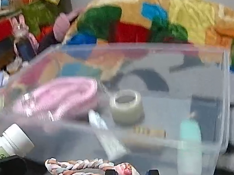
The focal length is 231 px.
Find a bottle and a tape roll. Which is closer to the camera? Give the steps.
Bottle: at (3, 143), depth ≈ 15.8 cm
Tape roll: at (128, 106), depth ≈ 26.2 cm
Compare the depths: 15.8 < 26.2
Closer to the camera: bottle
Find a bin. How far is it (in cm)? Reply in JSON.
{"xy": [226, 82], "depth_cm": 19.3}
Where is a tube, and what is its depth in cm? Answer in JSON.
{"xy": [109, 136], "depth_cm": 16.9}
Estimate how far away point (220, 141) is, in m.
0.14
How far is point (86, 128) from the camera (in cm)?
17.2
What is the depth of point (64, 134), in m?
0.19
